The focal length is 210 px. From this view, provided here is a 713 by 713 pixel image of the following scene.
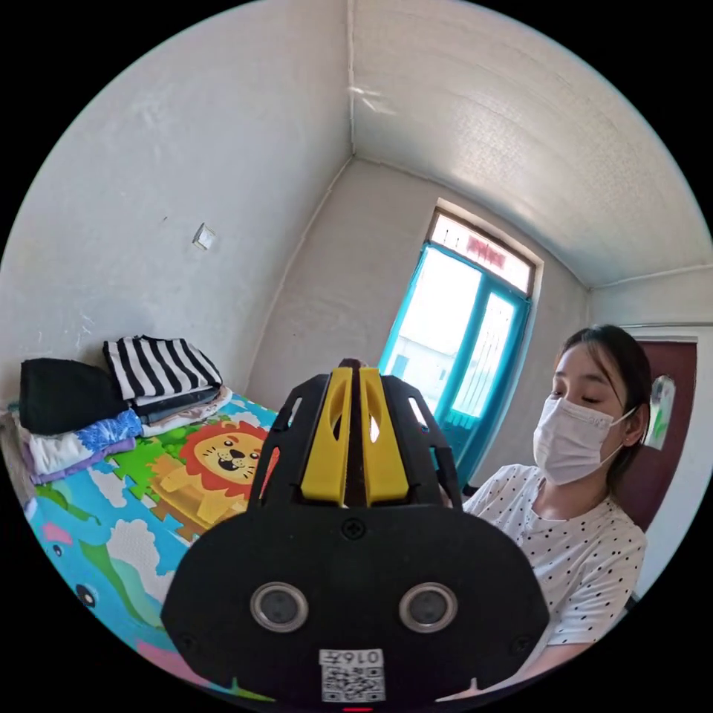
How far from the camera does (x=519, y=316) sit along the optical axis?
6.790ft

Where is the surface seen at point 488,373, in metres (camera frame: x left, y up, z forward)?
(-1.500, -0.121, 2.161)

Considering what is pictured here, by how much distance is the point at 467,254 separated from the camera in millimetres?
2027

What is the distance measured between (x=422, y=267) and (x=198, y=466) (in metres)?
2.357

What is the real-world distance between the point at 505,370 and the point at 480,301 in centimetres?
84.9

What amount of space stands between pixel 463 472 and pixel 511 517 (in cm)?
219.6

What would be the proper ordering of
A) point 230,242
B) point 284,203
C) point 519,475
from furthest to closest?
1. point 284,203
2. point 230,242
3. point 519,475

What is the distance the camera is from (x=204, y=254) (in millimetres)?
822

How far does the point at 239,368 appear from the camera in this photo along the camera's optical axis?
1.619 metres

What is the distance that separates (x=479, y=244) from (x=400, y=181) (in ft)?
3.828

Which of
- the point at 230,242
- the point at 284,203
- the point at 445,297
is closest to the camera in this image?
the point at 230,242

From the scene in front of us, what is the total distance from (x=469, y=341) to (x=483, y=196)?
5.525 feet

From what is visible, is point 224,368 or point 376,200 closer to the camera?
point 224,368

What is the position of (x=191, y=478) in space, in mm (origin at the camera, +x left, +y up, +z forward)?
(479, -328, 426)

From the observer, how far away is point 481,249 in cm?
202.6

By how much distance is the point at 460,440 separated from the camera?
2.110 m

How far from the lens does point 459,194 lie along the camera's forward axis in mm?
1759

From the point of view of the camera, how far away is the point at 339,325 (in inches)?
73.40

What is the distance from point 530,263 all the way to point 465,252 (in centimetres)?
101.9

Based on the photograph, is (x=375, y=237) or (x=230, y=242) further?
(x=375, y=237)

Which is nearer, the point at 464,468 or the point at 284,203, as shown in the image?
the point at 284,203

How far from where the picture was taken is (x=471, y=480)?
2029 mm

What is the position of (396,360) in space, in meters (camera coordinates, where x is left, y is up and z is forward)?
(-0.382, 0.030, 2.091)
